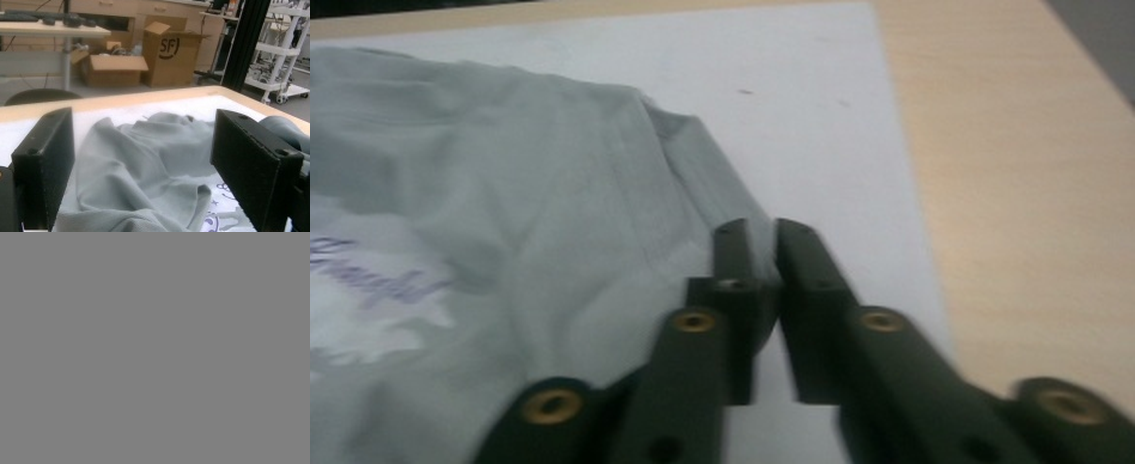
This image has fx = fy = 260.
[request] depth from camera for point (286, 52)
(in feet) Roughly is fine.
[reply] ~9ft
[request] depth from camera for point (293, 35)
(in feet) Roughly is fine.
[reply] ~9ft
[request] depth from camera for point (66, 93)
(in feet) Roughly is fine.
[reply] ~3ft
[request] depth from camera for point (103, 73)
(in feet) Roughly is fine.
[reply] ~7ft
[request] depth from camera for point (126, 9)
(in feet) Roughly is fine.
[reply] ~9ft
[request] Give an estimate of the distance between point (47, 211) and point (286, 52). (in feet) Roughly is fine.
[reply] ~9ft
